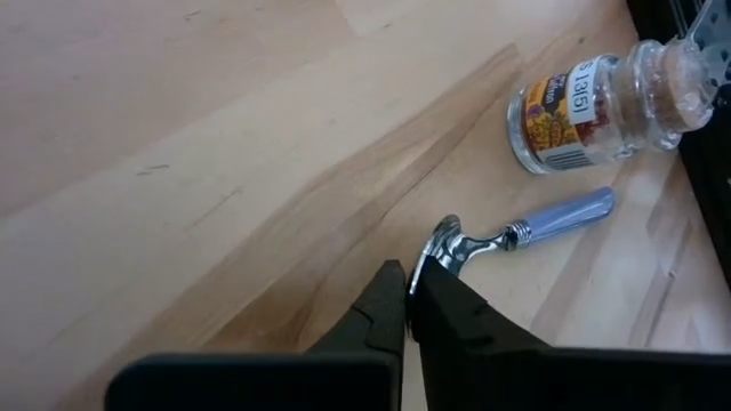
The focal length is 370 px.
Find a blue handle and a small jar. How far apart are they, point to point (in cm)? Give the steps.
Blue handle: pixel (585, 210), depth ≈ 17.4 cm
Small jar: pixel (615, 107), depth ≈ 13.2 cm
Offset across the image ≈ 4.0 cm
Depth offset = 17.4 − 13.2 = 4.2 cm
Total distance = √(offset across the image² + depth offset²) = √(4.0² + 4.2²) = 5.8 cm
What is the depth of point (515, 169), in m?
0.16
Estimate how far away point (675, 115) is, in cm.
12.2
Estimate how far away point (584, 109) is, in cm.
13.7
